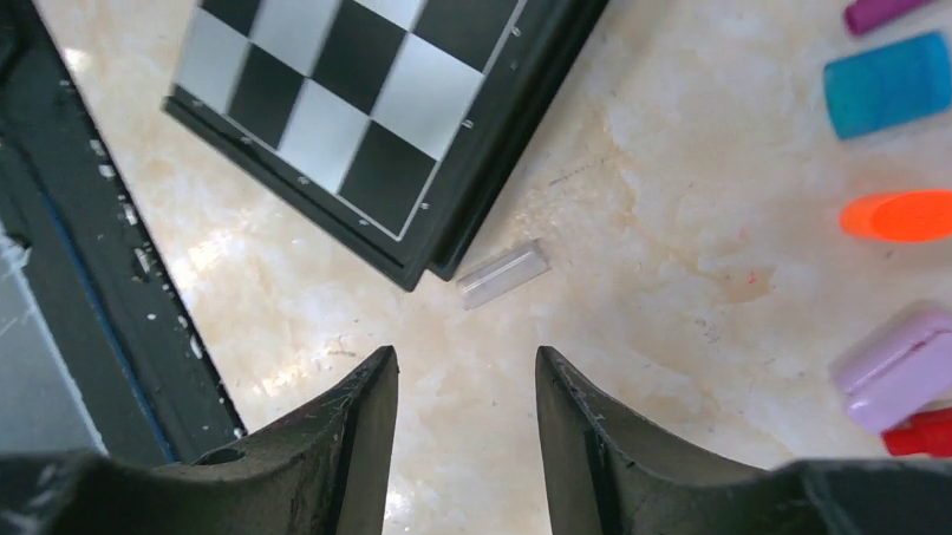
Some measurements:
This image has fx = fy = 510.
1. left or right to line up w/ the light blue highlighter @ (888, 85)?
Right
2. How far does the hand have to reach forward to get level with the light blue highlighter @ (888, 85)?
7.4 centimeters
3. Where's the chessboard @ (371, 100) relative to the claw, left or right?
Left
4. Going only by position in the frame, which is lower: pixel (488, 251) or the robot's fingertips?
The robot's fingertips
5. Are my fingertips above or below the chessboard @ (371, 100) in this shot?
Below
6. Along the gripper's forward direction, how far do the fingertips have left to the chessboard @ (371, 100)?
10.7 centimeters
